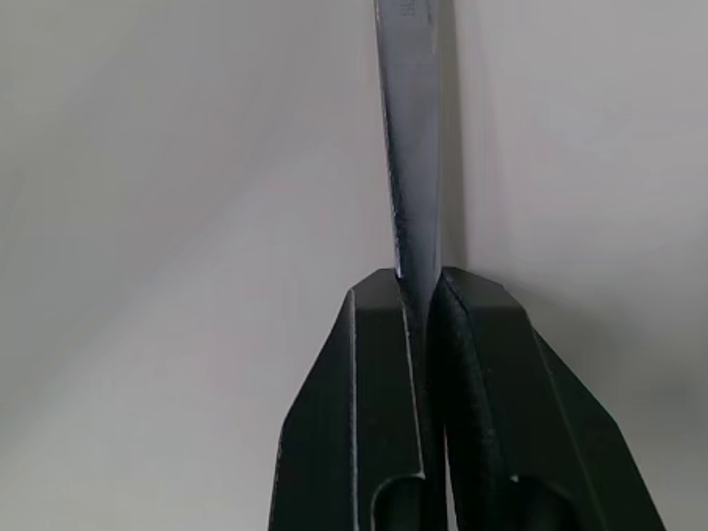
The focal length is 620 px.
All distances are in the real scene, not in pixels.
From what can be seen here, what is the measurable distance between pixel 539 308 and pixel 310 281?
37 mm

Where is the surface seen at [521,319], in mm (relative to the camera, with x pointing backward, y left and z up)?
(-75, -20, -7)

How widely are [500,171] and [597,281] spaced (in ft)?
0.08

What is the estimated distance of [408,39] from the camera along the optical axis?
106 millimetres

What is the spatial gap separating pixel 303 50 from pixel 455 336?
61mm

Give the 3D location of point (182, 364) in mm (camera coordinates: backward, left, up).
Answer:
(-106, 30, -17)

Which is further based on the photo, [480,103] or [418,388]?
[480,103]

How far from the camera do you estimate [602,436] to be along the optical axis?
6.5 centimetres

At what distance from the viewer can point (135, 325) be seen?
0.11 m

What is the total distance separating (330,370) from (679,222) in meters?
0.07

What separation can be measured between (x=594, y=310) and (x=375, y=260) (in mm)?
35

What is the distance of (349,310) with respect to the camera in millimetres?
80

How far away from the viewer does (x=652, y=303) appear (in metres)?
0.10

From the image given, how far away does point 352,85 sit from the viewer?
107 mm

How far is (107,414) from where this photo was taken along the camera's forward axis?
10.6 cm

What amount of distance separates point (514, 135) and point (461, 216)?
17 millimetres

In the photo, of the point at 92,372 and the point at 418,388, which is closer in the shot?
the point at 418,388

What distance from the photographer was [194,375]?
105mm

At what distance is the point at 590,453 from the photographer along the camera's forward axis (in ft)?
0.21

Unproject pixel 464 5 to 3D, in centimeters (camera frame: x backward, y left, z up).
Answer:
(-10.8, -2.0, 4.6)
